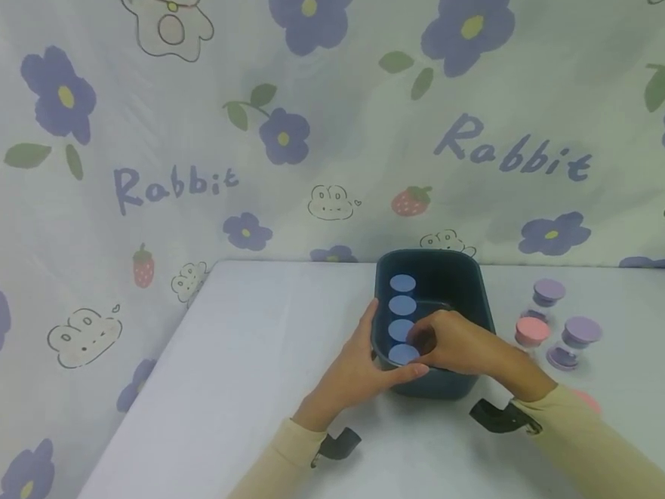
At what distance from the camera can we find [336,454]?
0.44 m

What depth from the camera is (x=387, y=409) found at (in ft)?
1.74

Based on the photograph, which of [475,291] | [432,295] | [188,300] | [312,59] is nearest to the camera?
[312,59]

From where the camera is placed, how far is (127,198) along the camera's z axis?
57.4 cm

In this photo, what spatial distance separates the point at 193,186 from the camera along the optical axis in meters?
0.66

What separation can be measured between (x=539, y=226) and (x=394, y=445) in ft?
1.64

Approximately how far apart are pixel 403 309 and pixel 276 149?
37.4cm

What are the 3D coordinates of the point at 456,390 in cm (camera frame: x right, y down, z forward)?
(18.1, 22.9, 51.7)

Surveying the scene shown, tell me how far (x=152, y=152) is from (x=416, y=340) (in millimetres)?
528

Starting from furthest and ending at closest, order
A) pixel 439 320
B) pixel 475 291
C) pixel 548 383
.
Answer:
pixel 475 291
pixel 439 320
pixel 548 383

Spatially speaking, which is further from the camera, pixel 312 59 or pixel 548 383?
pixel 312 59

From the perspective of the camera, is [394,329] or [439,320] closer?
[439,320]

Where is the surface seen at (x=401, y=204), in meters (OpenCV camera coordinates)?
(0.131, -0.096, 0.674)

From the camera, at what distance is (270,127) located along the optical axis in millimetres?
600

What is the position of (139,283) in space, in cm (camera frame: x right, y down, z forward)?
(-33.8, 6.7, 61.3)

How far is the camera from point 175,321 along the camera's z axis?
714mm

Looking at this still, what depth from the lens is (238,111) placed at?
589 millimetres

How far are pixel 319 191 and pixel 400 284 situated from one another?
0.25 metres

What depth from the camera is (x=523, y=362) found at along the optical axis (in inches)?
15.03

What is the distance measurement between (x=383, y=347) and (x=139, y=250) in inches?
17.82

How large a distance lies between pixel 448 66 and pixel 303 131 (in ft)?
0.78

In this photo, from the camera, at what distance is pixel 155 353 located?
25.40 inches

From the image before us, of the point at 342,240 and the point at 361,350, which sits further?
the point at 342,240
